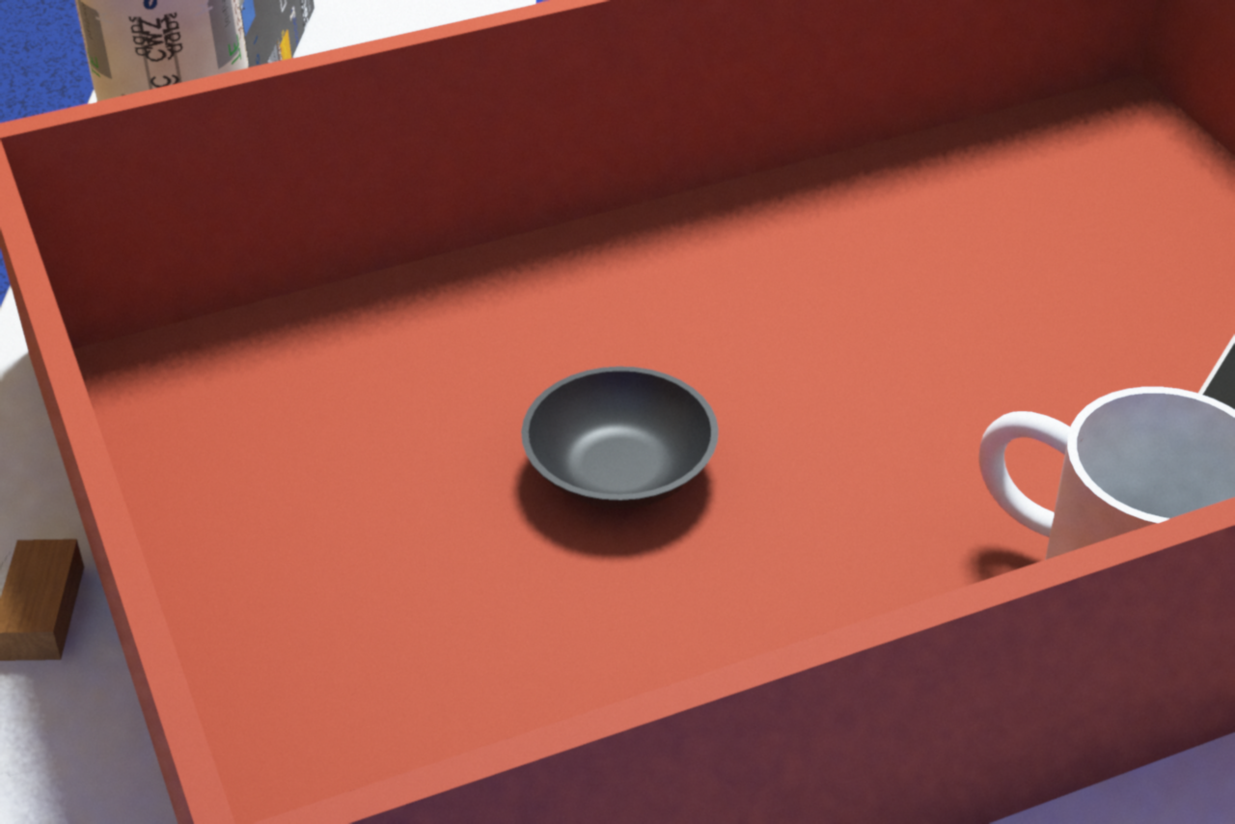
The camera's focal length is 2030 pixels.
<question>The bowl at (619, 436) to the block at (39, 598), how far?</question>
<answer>247 mm</answer>
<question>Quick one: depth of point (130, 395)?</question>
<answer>895 mm</answer>
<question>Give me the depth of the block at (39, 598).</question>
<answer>787 mm</answer>
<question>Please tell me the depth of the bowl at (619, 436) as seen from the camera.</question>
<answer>866 mm</answer>
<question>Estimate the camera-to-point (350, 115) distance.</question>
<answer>900 mm</answer>
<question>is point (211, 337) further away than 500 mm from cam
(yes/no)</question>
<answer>yes</answer>
